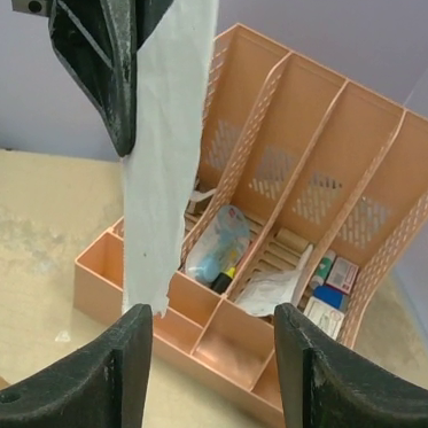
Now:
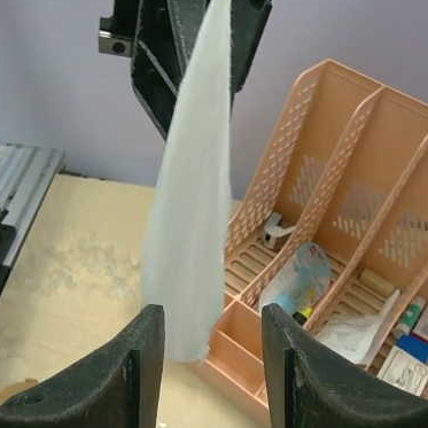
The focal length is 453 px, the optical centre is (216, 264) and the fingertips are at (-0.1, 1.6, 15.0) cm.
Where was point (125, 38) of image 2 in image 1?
out of view
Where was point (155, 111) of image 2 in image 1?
[80, 75]
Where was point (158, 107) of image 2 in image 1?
[83, 70]
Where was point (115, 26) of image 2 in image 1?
out of view
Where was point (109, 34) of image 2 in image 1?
out of view
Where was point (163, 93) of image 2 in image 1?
[87, 56]
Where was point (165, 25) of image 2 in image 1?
out of view
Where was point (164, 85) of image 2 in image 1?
[89, 48]
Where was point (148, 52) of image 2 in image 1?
[70, 12]
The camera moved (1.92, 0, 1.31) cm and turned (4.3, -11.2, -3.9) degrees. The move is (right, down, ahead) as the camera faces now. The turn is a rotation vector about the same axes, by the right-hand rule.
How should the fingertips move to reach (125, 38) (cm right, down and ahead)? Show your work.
Same point in image 1: out of view, so can't triangulate
Depth by eye ≈ 22.1 cm
Right of the camera = (x - centre x) · depth / focal length = (125 - 216) · 22.1 / 453 = -4.4 cm
Down from the camera = (y - centre y) · depth / focal length = (38 - 264) · 22.1 / 453 = -11.0 cm
Offset = (right, down, depth) - fingertips = (-4.4, -11.0, 22.1) - (-0.1, 1.6, 15.0) = (-4.3, -12.6, 7.1) cm
Between the fingers? no
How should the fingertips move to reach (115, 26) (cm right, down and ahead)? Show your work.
Same point in image 1: out of view, so can't triangulate
Depth by eye ≈ 22.0 cm
Right of the camera ≈ -5.0 cm
Down from the camera ≈ -11.7 cm
Offset = (right, down, depth) - fingertips = (-5.0, -11.7, 22.0) - (-0.1, 1.6, 15.0) = (-4.9, -13.3, 7.0) cm
Between the fingers? no
